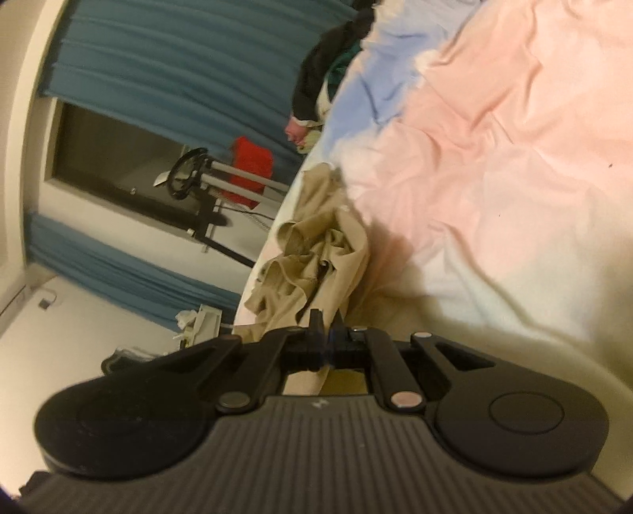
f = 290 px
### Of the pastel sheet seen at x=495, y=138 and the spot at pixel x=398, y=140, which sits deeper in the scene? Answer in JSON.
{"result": "spot at pixel x=398, y=140"}

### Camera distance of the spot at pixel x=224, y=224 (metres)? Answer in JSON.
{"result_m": 1.82}

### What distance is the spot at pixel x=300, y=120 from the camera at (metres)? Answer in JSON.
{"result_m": 1.25}

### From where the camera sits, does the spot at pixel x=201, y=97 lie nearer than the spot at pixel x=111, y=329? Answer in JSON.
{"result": true}

